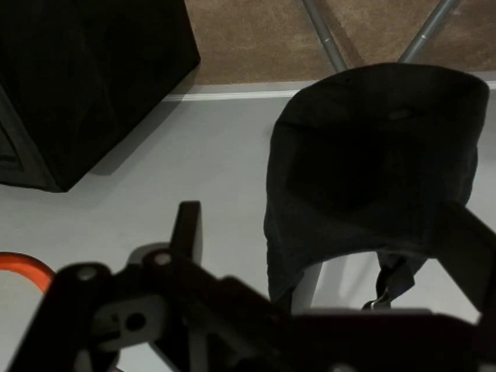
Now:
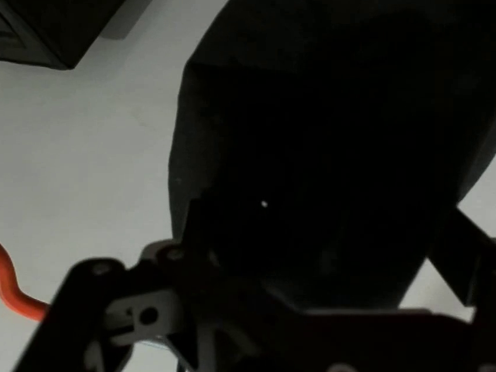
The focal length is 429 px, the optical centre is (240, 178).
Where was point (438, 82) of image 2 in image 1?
[443, 118]
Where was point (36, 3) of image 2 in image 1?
[48, 133]
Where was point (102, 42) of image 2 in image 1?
[90, 176]
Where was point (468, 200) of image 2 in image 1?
hidden
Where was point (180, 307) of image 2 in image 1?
on the gripper
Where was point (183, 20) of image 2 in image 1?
[169, 161]
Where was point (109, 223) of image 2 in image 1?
hidden
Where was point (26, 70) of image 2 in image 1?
[7, 196]
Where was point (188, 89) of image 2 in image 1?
[281, 131]
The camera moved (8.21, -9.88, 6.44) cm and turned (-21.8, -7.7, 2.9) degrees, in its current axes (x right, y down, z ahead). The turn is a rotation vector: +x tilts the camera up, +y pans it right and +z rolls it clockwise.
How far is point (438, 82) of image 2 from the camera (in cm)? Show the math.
Same point in image 1: (443, 118)
Lens distortion: small
Corrected for the turn = (443, 118) rotated by (21.8, 7.7, -2.9) degrees = (550, -97)
Shift in y = -97 − 82 = -179 px
Pixels from centre = -97 − 178 = -275 px
Depth = (focal length × move down − pixels from centre × move ahead) / shift = (429 × (-9.88) − (-275) × 6.44) / (-179) = (-4238.52 − (-1771)) / (-179) = -2467.52 / (-179) = 13.8 cm
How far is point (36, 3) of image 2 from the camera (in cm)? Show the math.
Same point in image 1: (48, 133)
Lens distortion: small
Corrected for the turn = (48, 133) rotated by (21.8, 7.7, -2.9) degrees = (90, -31)
Shift in x = 90 − 36 = 54 px
Pixels from centre = 90 − 240 = -150 px
Depth = (focal length × move right − pixels from centre × move ahead) / shift = (429 × 8.21 − (-150) × 6.44) / 54 = (3522.09 − (-966)) / 54 = 4488.09 / 54 = 83.1 cm
